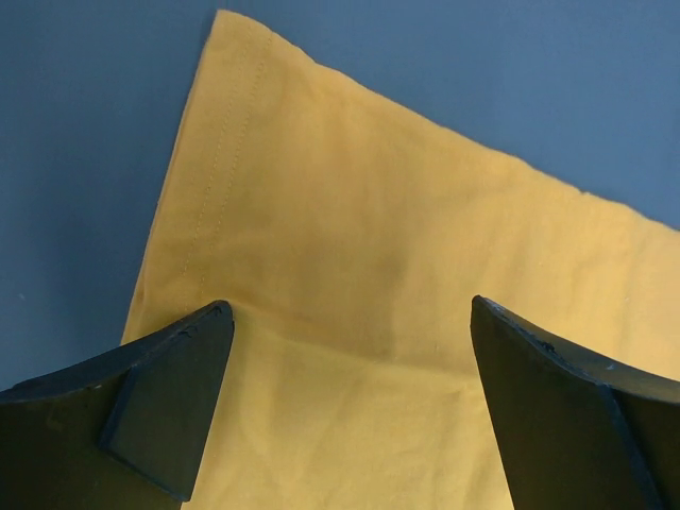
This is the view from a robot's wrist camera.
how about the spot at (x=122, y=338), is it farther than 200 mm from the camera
nope
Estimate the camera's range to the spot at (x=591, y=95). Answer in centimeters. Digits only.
21.1
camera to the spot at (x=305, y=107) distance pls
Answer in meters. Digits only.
0.160
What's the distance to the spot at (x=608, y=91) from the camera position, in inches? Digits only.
8.5
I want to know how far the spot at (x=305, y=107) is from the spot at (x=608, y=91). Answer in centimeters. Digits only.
16.6
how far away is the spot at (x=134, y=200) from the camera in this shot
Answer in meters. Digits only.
0.140
